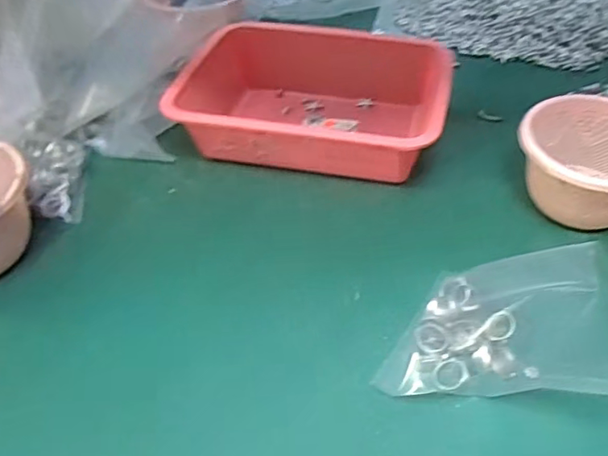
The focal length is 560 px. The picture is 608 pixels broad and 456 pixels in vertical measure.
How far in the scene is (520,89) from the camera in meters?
0.767

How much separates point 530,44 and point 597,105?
0.946ft

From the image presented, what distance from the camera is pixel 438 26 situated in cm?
87.4

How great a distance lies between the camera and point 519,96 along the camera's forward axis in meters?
0.758

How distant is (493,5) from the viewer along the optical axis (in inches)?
34.15

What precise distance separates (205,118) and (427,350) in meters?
0.342

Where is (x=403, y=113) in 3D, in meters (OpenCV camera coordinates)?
(0.128, -0.148, 0.715)

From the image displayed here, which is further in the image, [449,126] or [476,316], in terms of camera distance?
[449,126]

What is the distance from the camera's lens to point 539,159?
52.6 cm

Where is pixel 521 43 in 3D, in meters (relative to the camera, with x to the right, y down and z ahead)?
(0.330, -0.280, 0.827)

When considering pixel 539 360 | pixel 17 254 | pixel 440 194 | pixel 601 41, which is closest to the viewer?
pixel 539 360

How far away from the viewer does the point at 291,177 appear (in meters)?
0.661

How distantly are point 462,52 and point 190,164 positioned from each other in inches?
18.01

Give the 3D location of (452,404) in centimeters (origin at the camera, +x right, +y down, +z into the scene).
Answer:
(11.8, 14.1, 43.9)

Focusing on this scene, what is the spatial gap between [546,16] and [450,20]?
0.147 meters

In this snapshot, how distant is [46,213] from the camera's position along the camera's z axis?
2.024 feet

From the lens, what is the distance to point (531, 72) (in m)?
0.795

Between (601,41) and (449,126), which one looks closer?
(449,126)

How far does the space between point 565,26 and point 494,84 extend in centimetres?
17.3

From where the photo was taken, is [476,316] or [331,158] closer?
[476,316]

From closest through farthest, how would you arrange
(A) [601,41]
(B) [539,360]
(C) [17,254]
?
1. (B) [539,360]
2. (C) [17,254]
3. (A) [601,41]

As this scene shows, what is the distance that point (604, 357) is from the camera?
449 millimetres

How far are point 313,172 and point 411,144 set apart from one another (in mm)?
146
